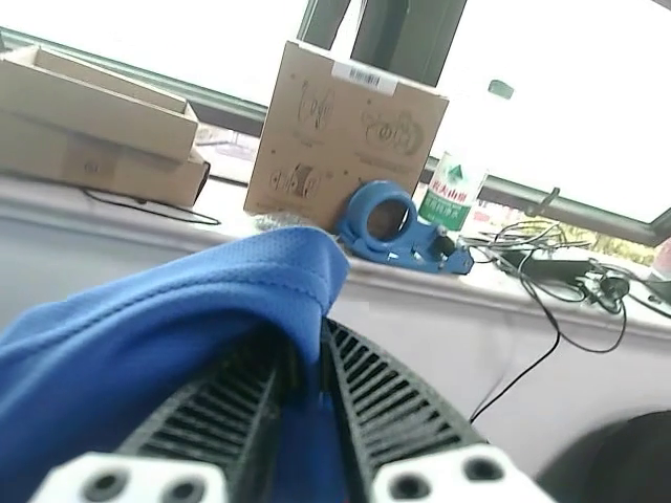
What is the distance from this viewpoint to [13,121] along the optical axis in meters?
0.417

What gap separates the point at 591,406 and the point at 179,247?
657 millimetres

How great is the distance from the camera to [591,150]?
1.079 meters

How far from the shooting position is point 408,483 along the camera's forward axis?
0.074 meters

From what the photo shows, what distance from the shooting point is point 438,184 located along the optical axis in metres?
0.653

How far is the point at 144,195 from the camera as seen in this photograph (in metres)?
0.490

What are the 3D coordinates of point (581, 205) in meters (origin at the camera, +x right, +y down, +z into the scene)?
(0.569, -0.112, 1.154)

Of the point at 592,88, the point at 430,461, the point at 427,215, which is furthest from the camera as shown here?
the point at 592,88

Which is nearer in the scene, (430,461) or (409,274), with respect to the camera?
(430,461)

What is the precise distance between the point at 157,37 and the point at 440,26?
18.68 inches

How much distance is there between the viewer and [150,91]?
56.0cm

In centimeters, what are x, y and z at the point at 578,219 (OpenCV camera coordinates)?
(56.4, -7.9, 116.0)

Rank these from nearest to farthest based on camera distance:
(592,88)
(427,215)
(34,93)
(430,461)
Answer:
(430,461), (34,93), (427,215), (592,88)

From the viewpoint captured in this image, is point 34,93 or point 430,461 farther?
point 34,93

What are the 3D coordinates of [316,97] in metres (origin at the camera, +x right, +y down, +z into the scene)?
(-0.034, -0.168, 0.516)

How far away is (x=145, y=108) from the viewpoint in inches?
17.74

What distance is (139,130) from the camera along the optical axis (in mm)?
458

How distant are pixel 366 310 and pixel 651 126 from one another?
0.916 m

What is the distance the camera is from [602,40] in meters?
0.943

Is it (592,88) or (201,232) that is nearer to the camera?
(201,232)

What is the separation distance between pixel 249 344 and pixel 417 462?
5.4 cm

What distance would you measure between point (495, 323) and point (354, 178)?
26.4 cm

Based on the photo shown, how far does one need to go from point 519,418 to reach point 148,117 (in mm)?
644
